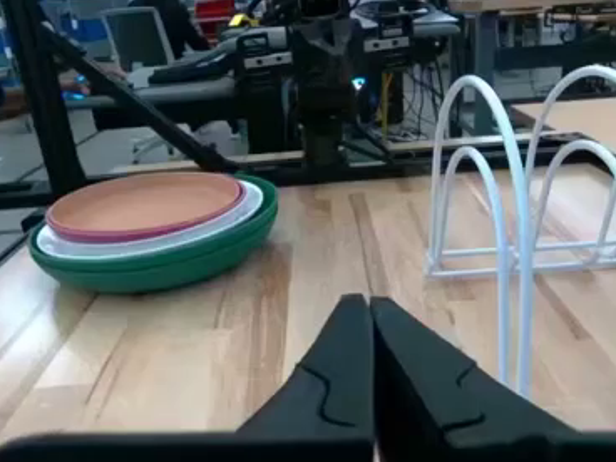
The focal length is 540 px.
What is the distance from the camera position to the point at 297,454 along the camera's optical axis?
0.035m

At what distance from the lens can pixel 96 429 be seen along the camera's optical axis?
33.9 centimetres

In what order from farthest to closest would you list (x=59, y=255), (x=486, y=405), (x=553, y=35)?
(x=553, y=35) > (x=59, y=255) > (x=486, y=405)

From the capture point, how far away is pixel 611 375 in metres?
0.331

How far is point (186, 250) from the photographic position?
1.572 ft

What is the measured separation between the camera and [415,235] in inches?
21.19

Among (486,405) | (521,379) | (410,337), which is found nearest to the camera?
(486,405)

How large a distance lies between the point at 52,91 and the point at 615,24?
3.717 m

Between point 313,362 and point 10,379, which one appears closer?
point 313,362

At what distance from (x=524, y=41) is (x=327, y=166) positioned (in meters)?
3.310

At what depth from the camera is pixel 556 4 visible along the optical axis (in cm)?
266.9

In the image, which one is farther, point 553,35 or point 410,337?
point 553,35

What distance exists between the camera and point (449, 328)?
394 mm

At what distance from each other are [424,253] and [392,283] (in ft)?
0.204

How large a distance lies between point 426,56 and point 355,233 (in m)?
0.834

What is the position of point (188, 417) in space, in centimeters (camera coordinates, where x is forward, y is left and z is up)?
(34.0, 7.4, -11.7)

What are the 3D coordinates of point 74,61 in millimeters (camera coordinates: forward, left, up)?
(744, 318, 232)

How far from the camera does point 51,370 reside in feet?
1.312

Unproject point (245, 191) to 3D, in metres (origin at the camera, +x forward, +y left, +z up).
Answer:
(0.574, 0.065, 0.041)

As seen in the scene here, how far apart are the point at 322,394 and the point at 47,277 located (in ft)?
1.772

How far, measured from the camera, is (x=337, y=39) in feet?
1.742

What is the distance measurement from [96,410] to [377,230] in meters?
0.316

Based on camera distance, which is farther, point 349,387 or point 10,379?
point 10,379
